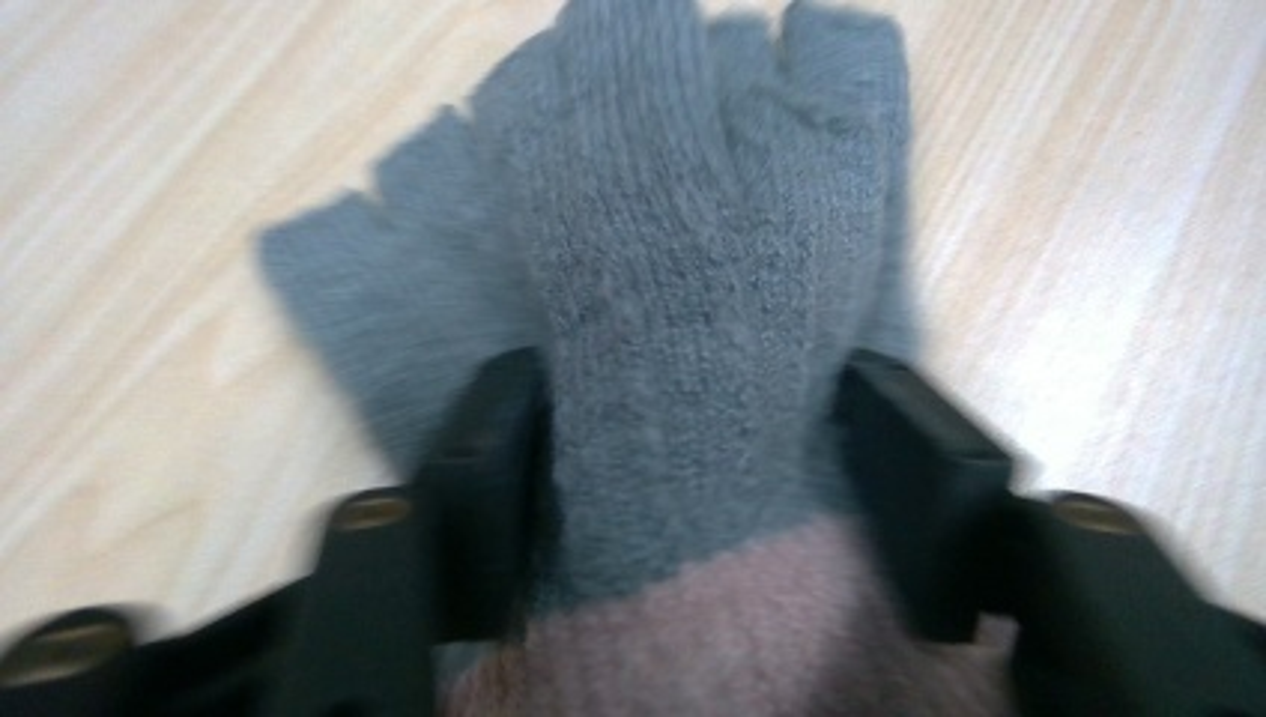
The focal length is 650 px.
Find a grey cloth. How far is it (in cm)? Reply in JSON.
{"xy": [643, 222], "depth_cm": 9.3}
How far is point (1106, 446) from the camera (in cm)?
10.9
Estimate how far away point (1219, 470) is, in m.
0.11
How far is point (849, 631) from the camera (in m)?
0.09
